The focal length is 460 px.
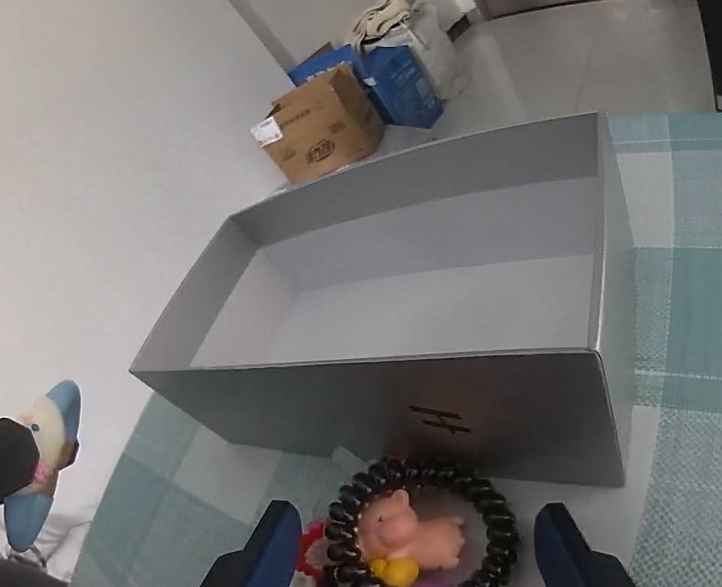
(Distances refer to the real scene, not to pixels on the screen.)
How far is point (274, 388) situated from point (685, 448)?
120 millimetres

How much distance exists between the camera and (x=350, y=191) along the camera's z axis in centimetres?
19.4

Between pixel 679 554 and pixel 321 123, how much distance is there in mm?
1151

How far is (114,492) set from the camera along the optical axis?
0.245 meters

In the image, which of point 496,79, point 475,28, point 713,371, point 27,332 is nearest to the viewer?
point 713,371

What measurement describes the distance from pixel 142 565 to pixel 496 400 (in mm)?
207

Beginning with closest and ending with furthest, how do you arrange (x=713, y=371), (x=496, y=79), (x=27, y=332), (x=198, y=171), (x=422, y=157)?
(x=713, y=371)
(x=422, y=157)
(x=27, y=332)
(x=198, y=171)
(x=496, y=79)

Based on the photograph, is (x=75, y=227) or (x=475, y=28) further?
(x=475, y=28)

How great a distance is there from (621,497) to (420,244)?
13.2cm

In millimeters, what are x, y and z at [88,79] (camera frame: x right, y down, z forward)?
(-646, -538, 863)

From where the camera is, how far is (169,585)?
0.168 metres

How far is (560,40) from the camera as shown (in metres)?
1.509

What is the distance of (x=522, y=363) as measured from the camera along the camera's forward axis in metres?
0.079

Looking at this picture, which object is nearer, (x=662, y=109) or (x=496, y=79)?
(x=662, y=109)

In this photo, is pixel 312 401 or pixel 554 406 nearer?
pixel 554 406

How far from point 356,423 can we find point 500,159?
103 mm

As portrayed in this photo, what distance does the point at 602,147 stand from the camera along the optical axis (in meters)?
0.109

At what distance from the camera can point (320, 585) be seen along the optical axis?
0.124 meters

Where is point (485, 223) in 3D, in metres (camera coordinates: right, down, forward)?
(0.048, -0.029, 0.177)

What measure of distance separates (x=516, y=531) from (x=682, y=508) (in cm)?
4.8

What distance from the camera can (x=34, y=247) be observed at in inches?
31.81

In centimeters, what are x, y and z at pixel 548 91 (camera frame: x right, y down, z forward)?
(53.6, -64.1, 122.4)

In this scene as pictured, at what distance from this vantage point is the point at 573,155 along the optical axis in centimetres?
13.9
